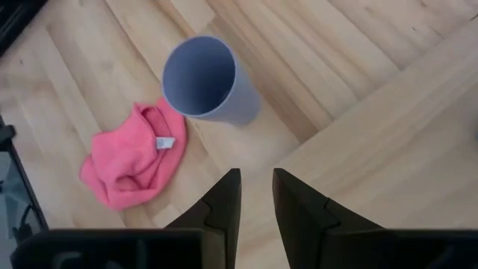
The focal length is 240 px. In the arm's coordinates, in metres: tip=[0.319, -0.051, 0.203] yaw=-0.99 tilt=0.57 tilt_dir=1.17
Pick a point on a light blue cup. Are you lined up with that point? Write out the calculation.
Light blue cup: at (210, 90)
Spot straight below the gripper: (302, 168)
Error right in the image ≈ -0.106 m
Error up in the image ≈ 0.099 m
Image right, in the arm's axes = (cos(yaw), sin(yaw)) = (cos(-0.99), sin(-0.99)) = (0.549, -0.836)
Image up, in the arm's axes = (-sin(yaw), cos(yaw)) = (0.836, 0.549)
Move = error right * image right + error up * image up = -0.106 * (0.549, -0.836) + 0.099 * (0.836, 0.549) = (0.025, 0.143) m
Goal = tip + move = (0.319, -0.051) + (0.025, 0.143) = (0.344, 0.092) m
Length of the move = sqrt(0.025^2 + 0.143^2) = 0.145 m
Lined up (within 0.02 m)? 0.145 >= 0.02, so no
